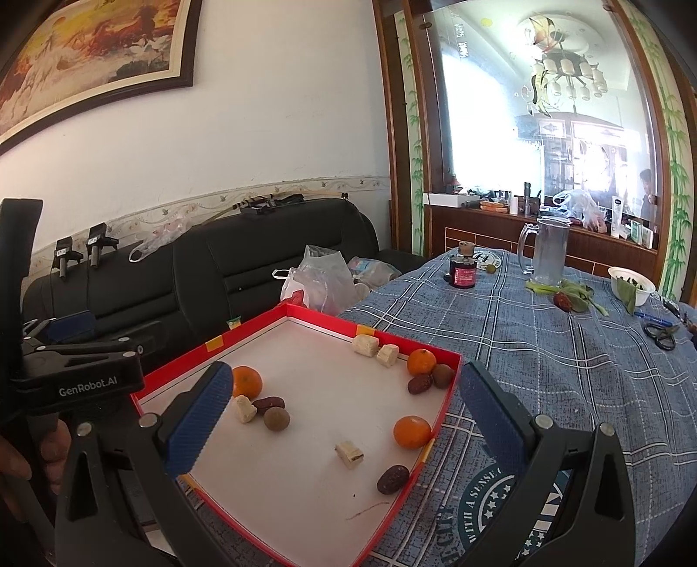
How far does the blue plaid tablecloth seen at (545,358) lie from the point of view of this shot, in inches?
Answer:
10.7 inches.
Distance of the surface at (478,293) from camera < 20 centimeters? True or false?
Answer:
False.
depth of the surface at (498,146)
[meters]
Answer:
1.073 meters.
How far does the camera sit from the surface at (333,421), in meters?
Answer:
0.226 meters.
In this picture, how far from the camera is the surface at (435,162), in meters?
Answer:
1.301 meters.
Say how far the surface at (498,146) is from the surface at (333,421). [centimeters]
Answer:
144.2 centimeters.
